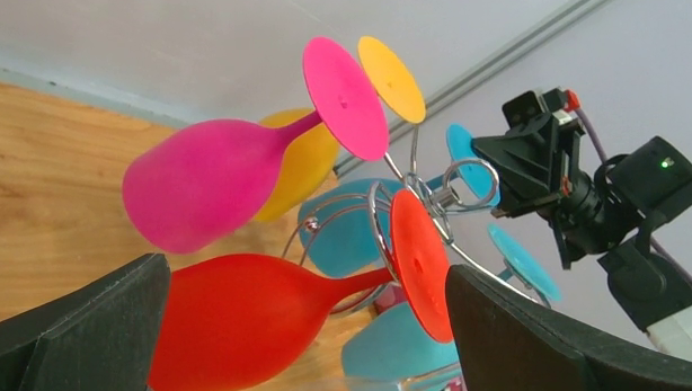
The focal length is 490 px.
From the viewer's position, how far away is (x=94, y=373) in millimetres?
94

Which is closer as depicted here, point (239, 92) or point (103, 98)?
point (103, 98)

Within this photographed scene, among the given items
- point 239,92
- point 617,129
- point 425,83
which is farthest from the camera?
point 425,83

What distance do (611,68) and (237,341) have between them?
2.652ft

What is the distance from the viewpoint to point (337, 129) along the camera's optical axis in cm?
25.3

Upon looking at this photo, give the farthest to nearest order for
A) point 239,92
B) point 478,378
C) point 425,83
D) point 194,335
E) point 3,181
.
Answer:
point 425,83 > point 239,92 > point 3,181 > point 194,335 > point 478,378

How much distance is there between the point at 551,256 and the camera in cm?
85.3

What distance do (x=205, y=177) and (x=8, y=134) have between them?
0.31m

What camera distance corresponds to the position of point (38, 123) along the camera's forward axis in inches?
19.32

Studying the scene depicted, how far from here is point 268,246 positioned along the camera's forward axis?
27.88 inches

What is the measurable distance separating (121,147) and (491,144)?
0.42 metres

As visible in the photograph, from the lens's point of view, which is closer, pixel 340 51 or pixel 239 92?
pixel 340 51

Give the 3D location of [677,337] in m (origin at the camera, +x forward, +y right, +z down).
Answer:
(0.453, 0.295, 0.127)

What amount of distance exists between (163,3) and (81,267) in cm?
29.6

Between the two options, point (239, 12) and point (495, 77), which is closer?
point (239, 12)

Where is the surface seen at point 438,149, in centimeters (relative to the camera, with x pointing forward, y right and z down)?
(97.4, 17.9, -9.0)

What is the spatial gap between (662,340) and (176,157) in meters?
0.45

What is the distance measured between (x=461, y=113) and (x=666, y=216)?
54.2cm

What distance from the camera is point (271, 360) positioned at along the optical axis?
10.41 inches

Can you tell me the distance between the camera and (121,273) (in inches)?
4.66

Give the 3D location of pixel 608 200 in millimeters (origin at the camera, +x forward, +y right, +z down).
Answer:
(480, 247, 5)

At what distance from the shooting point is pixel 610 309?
80.1cm

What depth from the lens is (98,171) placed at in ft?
1.72
